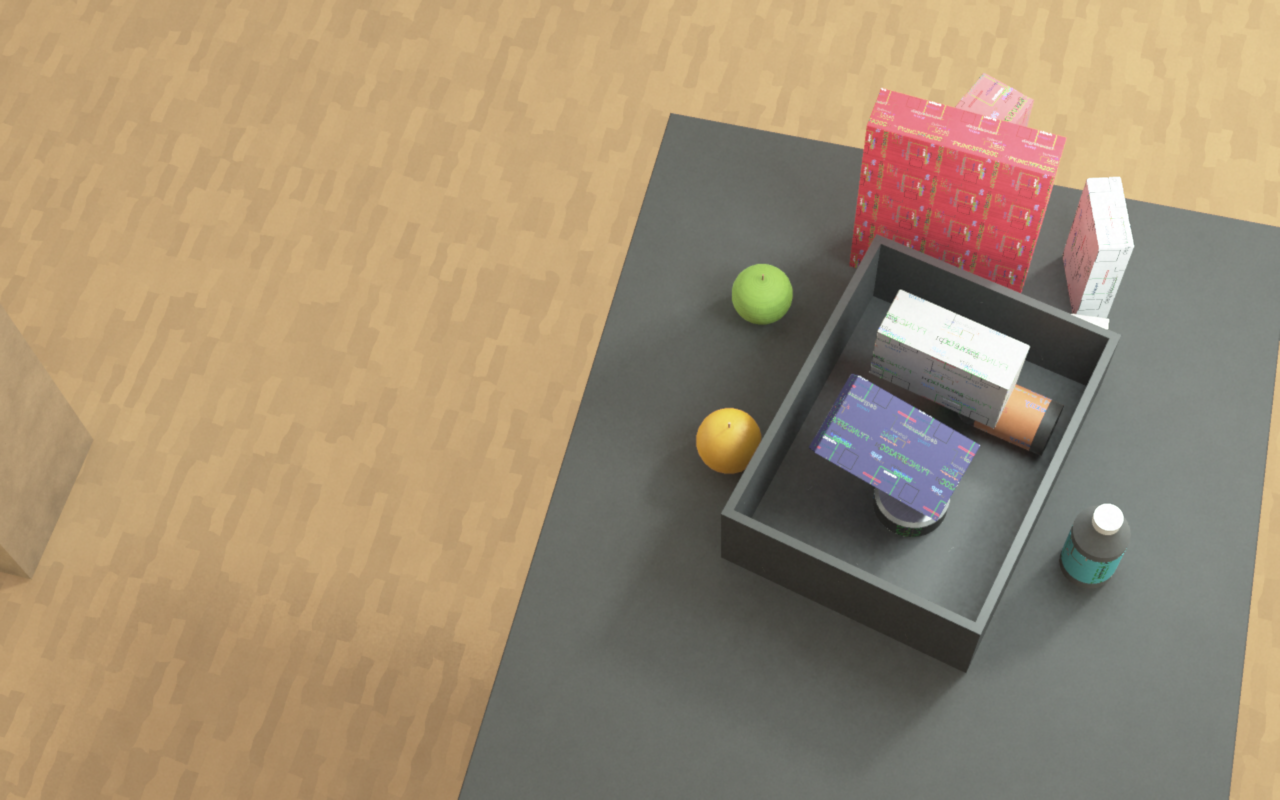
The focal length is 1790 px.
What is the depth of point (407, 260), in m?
3.158
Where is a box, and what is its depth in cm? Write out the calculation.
Location: (1097, 247)
Opposite edges: (1077, 314), (1120, 179)
Size in pixels = √((1120 - 1077)² + (314 - 179)²) = 142 px
Physical size ≈ 17.1 cm
Distance from the camera = focal length · physical size / size in pixels = 1790 · 17.1 / 142 = 215.6 cm
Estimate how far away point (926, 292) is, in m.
2.114
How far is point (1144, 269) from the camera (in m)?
2.187
